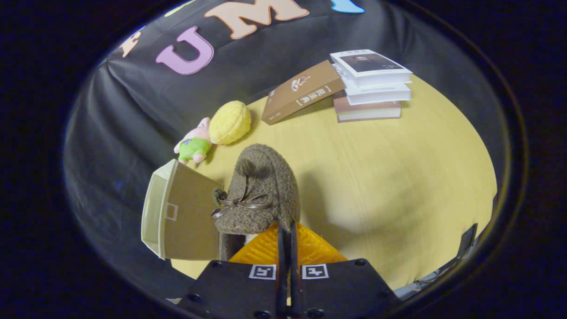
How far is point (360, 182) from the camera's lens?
265 mm

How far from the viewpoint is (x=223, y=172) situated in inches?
18.24

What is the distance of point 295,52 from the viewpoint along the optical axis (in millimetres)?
498

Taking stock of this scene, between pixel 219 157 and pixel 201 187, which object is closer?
pixel 201 187

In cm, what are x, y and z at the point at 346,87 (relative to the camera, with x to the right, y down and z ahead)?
(14.4, -19.6, 29.7)

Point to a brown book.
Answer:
(300, 91)

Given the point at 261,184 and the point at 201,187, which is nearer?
the point at 261,184

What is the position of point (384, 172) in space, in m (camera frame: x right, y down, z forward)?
(0.196, 0.028, 0.249)

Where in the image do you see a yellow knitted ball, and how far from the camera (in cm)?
(229, 122), 43.5 cm

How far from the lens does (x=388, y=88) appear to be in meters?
0.238

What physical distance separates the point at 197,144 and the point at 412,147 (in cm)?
64.6

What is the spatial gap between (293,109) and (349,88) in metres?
0.165

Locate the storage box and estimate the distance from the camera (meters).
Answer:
(181,211), 0.265 meters

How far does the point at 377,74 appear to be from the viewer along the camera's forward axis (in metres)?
0.224

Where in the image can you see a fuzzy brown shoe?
(260, 192)

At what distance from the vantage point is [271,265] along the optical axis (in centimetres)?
6.5

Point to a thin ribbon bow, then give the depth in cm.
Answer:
(242, 204), 13.1 cm

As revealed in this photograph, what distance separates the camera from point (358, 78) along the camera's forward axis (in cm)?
25.2

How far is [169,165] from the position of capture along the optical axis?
0.314 metres

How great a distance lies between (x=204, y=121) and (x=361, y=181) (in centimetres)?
68.5

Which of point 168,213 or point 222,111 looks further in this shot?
point 222,111

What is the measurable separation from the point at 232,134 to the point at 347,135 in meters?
0.332
